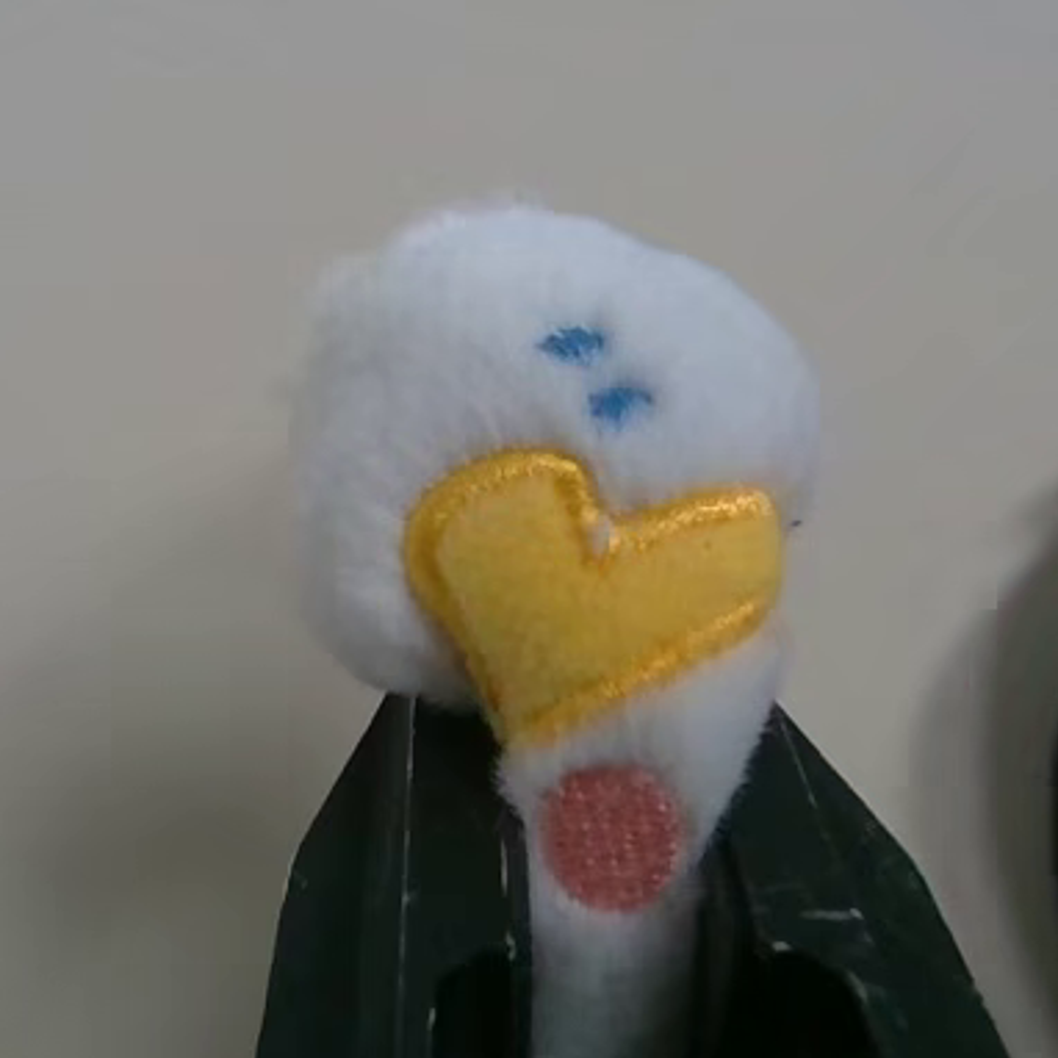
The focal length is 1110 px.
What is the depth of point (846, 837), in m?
0.067
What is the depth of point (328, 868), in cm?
6.6
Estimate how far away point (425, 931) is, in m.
0.060
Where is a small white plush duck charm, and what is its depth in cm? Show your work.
Position in the image: (535, 455)
Opposite edges: (322, 634), (770, 708)
Span in pixels = √((770 - 322)² + (708 - 634)²) = 454 px
Real span ≈ 3.0 cm
Distance = focal length × real span / span in pixels = 1110 × 3.0 / 454 = 7.3 cm
